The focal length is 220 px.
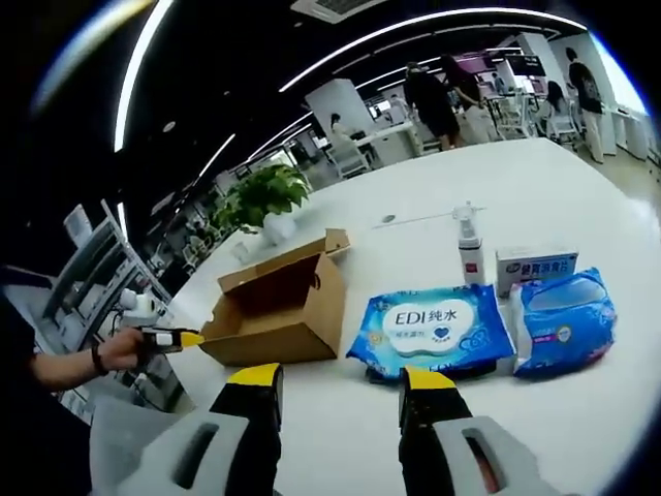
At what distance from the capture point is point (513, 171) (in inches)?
17.07

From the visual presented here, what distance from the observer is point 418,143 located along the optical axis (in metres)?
2.673

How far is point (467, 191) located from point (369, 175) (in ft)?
2.160

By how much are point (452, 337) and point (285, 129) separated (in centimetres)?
609.4

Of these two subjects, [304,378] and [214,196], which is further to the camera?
[214,196]

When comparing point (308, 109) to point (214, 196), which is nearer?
point (308, 109)

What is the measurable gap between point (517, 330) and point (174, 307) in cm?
151.6

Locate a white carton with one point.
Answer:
[535,267]

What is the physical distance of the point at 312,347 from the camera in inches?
11.08

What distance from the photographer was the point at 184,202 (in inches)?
178.60

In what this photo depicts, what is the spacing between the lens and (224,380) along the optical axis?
354 mm

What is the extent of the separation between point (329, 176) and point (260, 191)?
419.5cm

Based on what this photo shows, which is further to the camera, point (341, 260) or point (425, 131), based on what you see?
point (425, 131)

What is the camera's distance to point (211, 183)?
4.850 meters

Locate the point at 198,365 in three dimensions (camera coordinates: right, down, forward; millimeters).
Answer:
(-369, 260, 439)

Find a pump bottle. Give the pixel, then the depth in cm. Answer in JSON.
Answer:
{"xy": [472, 257], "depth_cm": 22.3}

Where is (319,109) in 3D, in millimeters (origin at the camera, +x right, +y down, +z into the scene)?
(-526, -3971, 4484)

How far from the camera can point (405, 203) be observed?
0.580 m

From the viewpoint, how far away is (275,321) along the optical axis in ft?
1.421
